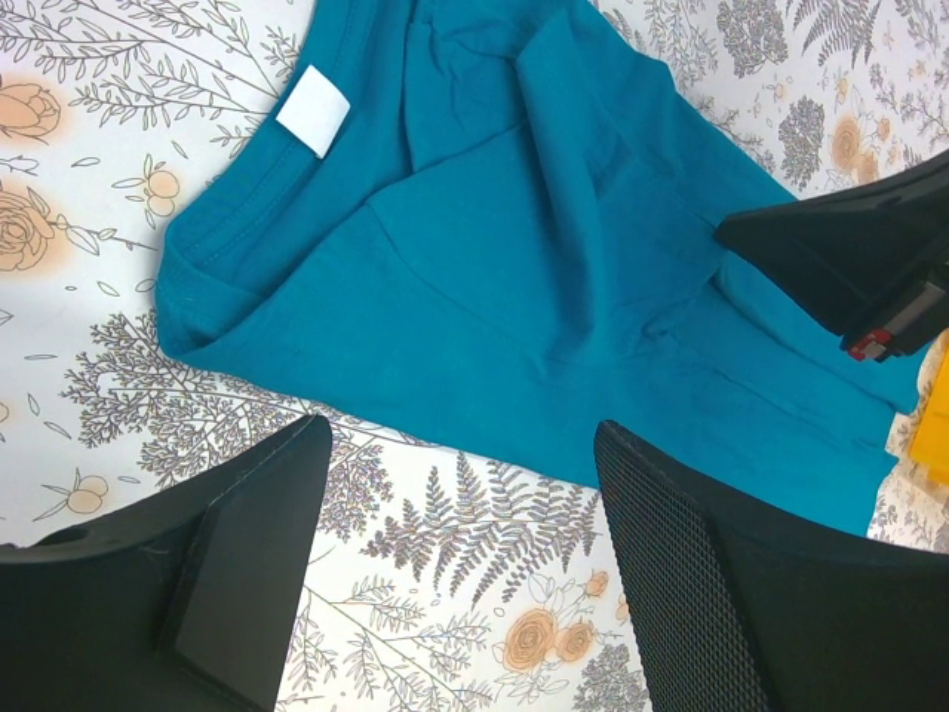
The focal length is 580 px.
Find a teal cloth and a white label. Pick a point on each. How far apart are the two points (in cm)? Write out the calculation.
Teal cloth: pixel (496, 275), depth ≈ 28.2 cm
White label: pixel (315, 110), depth ≈ 22.6 cm
Offset in the image plane ≈ 9.3 cm
Depth offset = 28.2 - 22.6 = 5.6 cm
Total distance = √(offset in the image plane² + depth offset²) = √(9.3² + 5.6²) = 10.9 cm
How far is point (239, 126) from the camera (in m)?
0.22
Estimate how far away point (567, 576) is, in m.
0.36
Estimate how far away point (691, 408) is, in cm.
38.5
